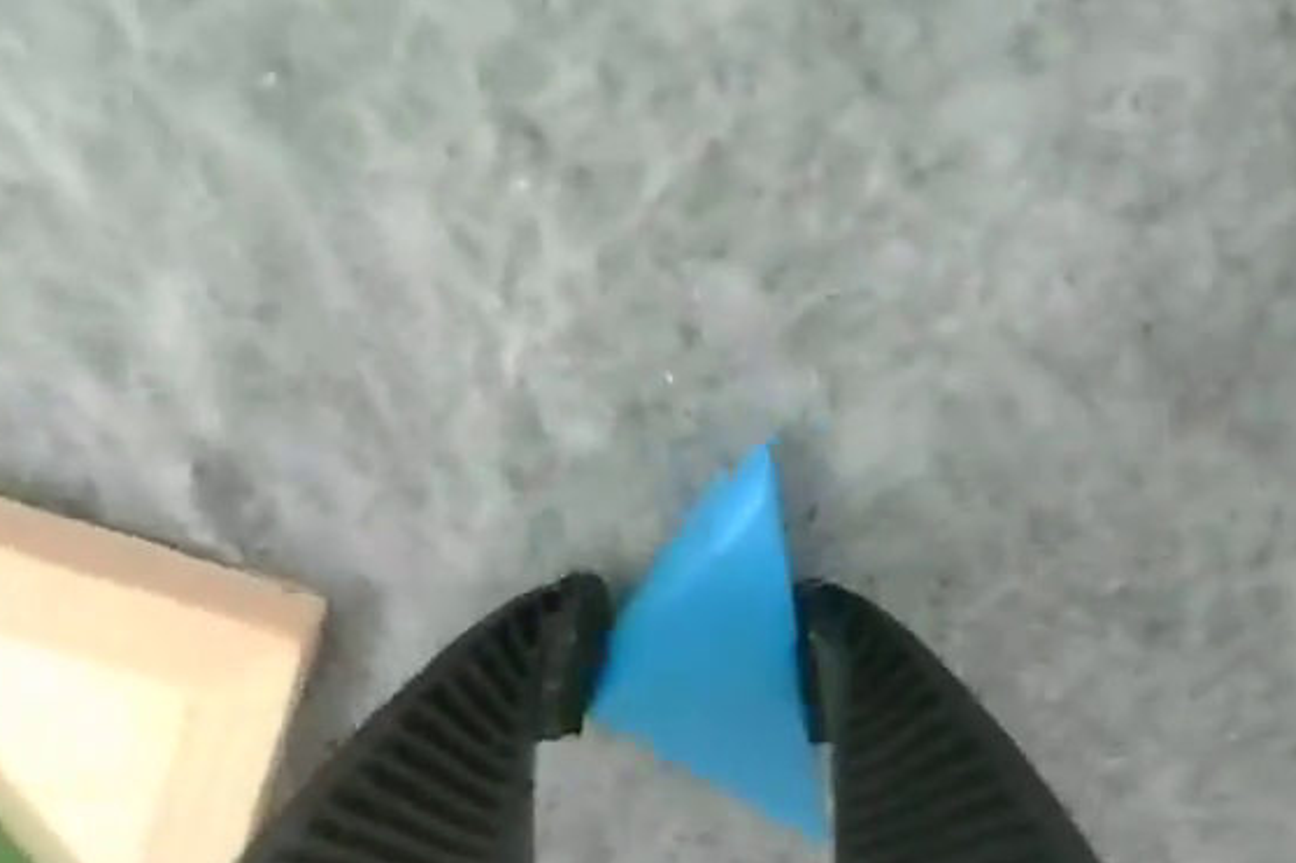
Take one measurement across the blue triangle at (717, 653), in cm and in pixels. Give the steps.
Physical size ≈ 2.4 cm
Endpoints: (599, 670), (804, 641)
Size in pixels = √((804 − 599)² + (670 − 641)²) = 207 px
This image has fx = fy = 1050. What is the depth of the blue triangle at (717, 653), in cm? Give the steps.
Depth = focal length × physical size ÷ size in pixels = 1050 × 2.4 ÷ 207 = 12.2 cm
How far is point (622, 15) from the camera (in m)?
0.11
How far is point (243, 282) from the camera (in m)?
0.11
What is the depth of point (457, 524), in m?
0.12
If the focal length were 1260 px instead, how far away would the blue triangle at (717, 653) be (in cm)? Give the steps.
Depth = focal length × physical size ÷ size in pixels = 1260 × 2.4 ÷ 207 = 14.6 cm
